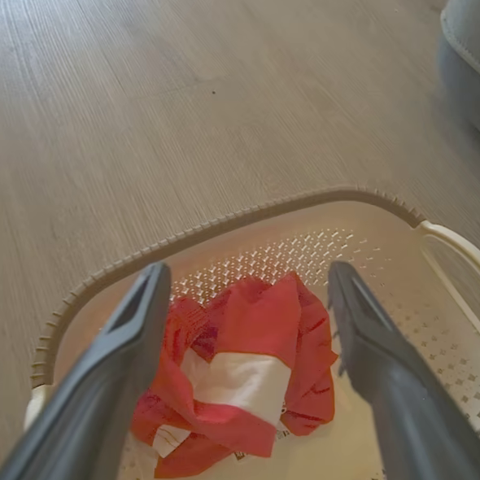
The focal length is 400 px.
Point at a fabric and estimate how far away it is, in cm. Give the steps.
Position in the image: (243, 377)
Opposite edges: (211, 300), (250, 454)
Apparent size = sqrt((250 - 211)^2 + (454 - 300)^2) = 159 px
Actual size ≈ 11.3 cm
Distance from the camera = focal length * actual size / apparent size = 400 * 11.3 / 159 = 28.4 cm
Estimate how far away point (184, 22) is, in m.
0.646
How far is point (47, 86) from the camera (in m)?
0.550
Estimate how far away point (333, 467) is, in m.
0.340
